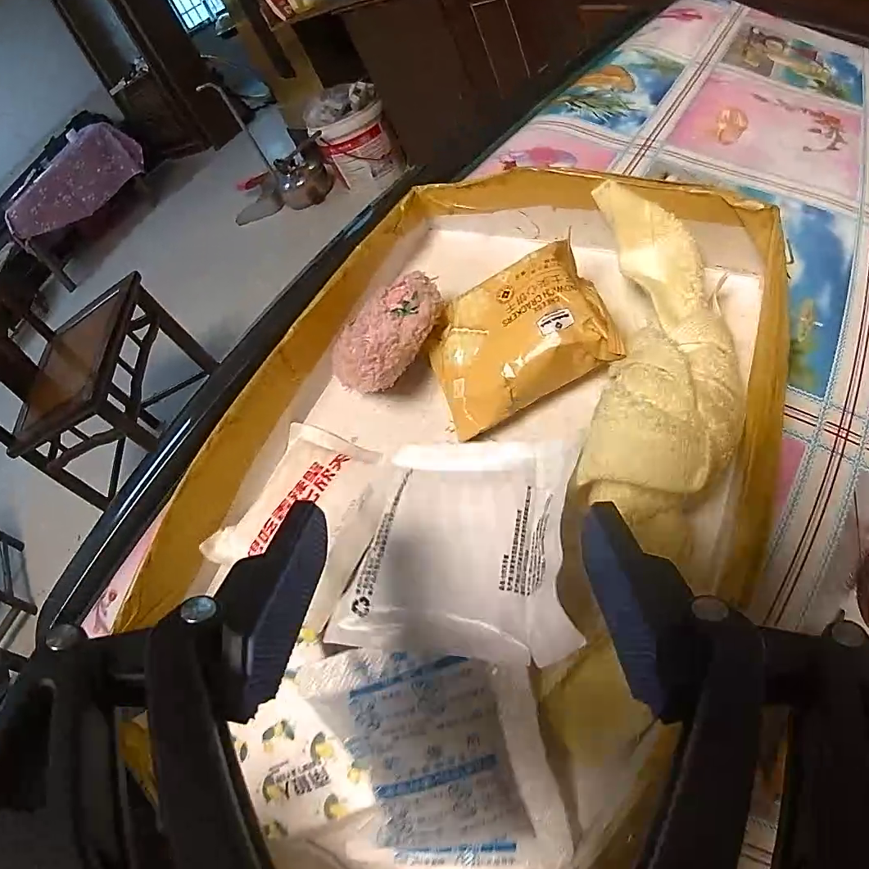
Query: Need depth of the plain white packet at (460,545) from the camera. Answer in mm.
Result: The plain white packet at (460,545) sits about 143 mm away.
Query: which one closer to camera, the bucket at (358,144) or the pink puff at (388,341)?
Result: That's the pink puff.
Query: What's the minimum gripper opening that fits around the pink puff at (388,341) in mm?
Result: I'd put it at 32 mm.
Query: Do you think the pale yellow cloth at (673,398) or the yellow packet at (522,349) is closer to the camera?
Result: Looks like the pale yellow cloth.
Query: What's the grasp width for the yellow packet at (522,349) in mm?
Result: 70 mm, roughly.
